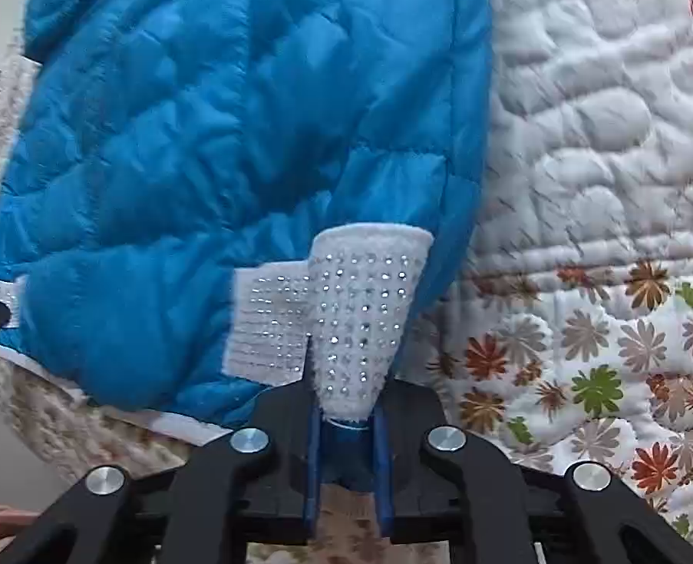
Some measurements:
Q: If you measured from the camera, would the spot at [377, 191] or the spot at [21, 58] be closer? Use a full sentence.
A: Out of the spot at [377, 191] and the spot at [21, 58], closest to the camera is the spot at [377, 191].
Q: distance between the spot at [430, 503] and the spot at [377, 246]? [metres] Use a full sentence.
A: A string stretched from the spot at [430, 503] to the spot at [377, 246] would measure 0.050 m.
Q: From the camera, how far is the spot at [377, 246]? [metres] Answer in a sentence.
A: The distance between the camera and the spot at [377, 246] comes out to 0.093 m.
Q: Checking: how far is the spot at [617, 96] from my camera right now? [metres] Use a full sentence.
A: In camera coordinates, the spot at [617, 96] has a depth of 0.109 m.
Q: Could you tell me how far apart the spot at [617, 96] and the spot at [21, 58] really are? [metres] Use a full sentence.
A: The segment joining the spot at [617, 96] and the spot at [21, 58] has a length of 0.762 m.
